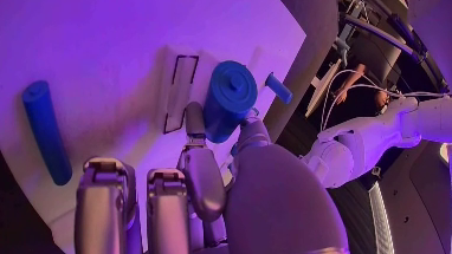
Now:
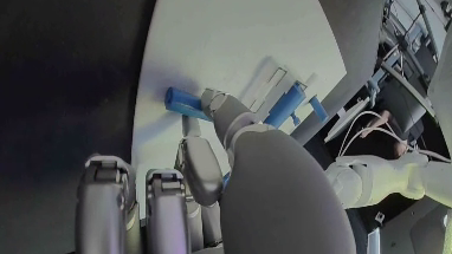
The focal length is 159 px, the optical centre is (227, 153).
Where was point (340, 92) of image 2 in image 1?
[306, 62]
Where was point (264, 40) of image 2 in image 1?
[142, 32]
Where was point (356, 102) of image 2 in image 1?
[329, 67]
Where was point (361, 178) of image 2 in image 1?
[349, 148]
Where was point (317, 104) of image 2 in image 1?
[277, 84]
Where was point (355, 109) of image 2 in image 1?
[329, 74]
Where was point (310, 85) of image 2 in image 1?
[257, 62]
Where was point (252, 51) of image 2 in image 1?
[130, 55]
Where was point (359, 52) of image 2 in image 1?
[315, 8]
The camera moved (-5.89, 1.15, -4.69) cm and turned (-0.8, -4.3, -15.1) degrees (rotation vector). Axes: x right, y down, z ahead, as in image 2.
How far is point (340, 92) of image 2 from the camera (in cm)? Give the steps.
Match in image 1: (306, 62)
Lens distortion: too large to triangulate
Depth by eye: about 39.4 cm
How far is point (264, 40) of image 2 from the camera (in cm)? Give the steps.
Match in image 1: (142, 32)
Lens distortion: too large to triangulate
Depth by eye: about 12.3 cm
